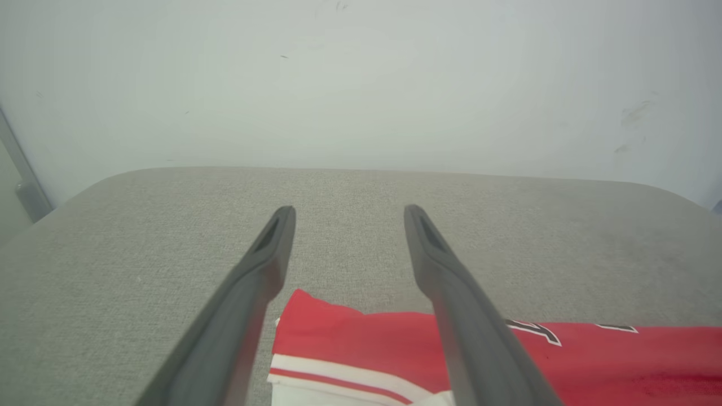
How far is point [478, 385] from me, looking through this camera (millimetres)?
52 mm

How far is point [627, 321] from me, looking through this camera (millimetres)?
239 mm

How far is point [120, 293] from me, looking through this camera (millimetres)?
230 mm

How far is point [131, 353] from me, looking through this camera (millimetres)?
189 mm

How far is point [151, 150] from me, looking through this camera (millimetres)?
613 mm

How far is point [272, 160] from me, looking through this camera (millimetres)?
642 mm

